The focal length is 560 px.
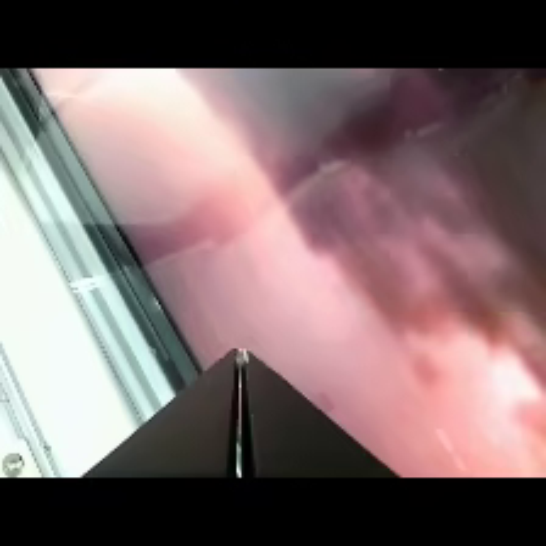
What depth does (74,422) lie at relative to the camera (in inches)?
18.93

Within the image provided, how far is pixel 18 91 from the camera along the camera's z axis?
562 millimetres

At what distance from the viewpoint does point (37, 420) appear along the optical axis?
1.632 feet

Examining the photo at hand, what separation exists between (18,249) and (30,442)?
182 mm

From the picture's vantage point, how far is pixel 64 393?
19.21 inches

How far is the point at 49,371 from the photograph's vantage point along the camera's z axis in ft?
1.628

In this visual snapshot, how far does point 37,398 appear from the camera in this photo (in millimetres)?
498

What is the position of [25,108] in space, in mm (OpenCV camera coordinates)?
(-209, -193, 554)

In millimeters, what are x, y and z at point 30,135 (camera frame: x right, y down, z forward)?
(-201, -164, 546)

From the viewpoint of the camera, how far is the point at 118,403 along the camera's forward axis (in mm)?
467

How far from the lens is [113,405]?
46.8 centimetres

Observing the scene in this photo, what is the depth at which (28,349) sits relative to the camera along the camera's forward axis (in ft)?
1.669

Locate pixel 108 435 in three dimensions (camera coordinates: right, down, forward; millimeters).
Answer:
(-107, 111, 467)
